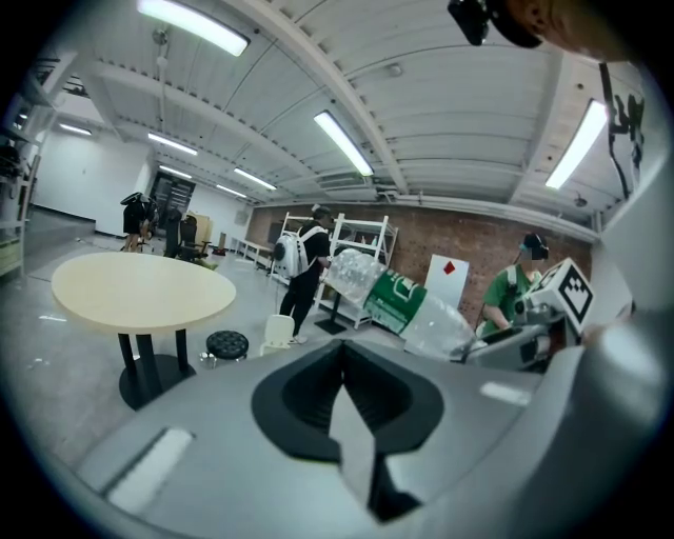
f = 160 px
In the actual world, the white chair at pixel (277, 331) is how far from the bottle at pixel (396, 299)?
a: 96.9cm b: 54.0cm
a

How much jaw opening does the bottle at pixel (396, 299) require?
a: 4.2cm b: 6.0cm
b

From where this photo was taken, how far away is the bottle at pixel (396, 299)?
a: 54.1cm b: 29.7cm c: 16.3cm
c

